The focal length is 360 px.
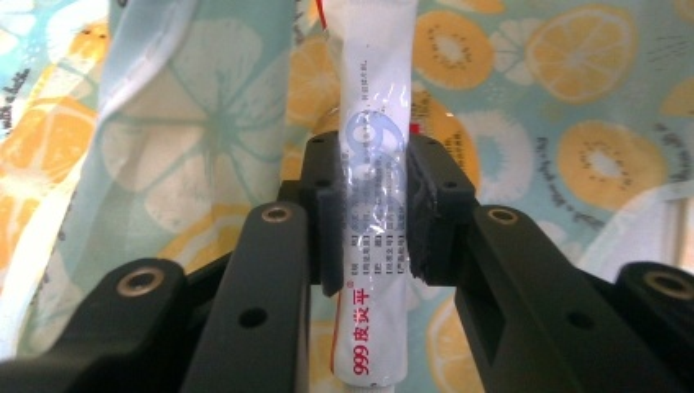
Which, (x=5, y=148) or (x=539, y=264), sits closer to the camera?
(x=539, y=264)

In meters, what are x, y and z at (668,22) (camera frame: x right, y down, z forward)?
(0.139, -0.075, 0.153)

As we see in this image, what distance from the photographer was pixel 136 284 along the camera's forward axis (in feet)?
0.210

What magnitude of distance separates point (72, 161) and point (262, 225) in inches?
4.87

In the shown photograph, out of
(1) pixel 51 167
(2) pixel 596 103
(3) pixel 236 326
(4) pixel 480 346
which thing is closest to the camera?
(3) pixel 236 326

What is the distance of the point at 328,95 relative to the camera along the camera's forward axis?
0.170 metres

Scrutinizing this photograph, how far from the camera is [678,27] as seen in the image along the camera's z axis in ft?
0.491

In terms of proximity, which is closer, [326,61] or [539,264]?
[539,264]

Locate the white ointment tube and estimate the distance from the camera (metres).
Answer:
(372, 246), 0.086 metres

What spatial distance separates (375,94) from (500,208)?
4.0cm

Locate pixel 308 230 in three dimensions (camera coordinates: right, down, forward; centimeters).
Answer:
(-0.9, 0.8, 8.3)

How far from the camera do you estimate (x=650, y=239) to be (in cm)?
16.1

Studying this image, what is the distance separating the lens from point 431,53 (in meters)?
0.183

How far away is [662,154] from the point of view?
0.534 feet

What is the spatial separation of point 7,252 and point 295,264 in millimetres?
139

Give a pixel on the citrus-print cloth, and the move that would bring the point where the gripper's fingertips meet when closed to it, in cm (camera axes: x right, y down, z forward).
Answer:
(573, 99), offset (11.1, -4.5, 7.2)

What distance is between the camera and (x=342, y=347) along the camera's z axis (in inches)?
3.38

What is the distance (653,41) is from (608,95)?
0.027 m

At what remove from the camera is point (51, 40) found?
0.164 meters
